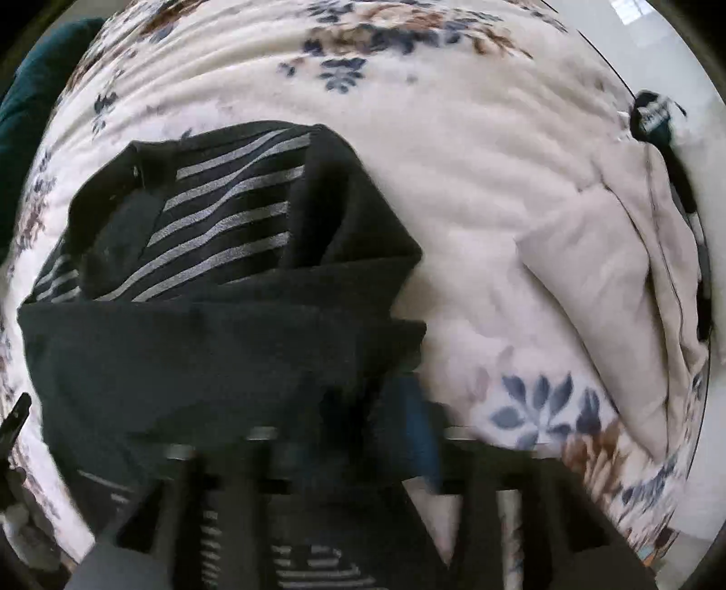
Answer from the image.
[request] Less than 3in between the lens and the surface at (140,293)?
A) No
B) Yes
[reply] A) No
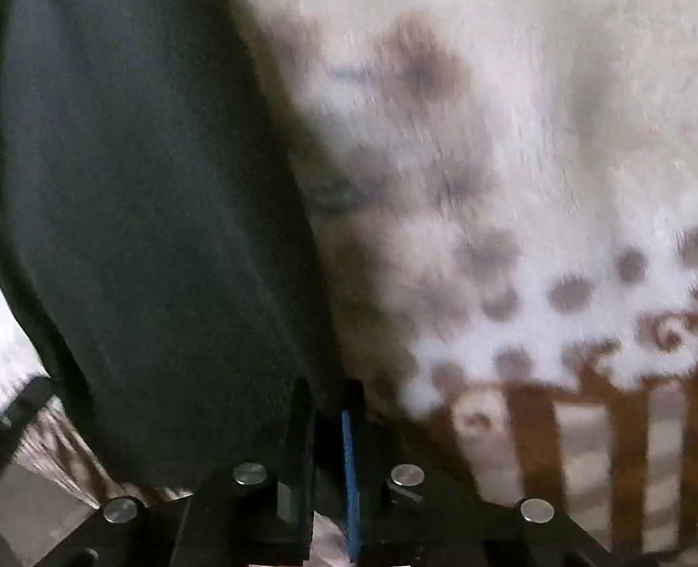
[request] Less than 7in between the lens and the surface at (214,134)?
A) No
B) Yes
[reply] B) Yes
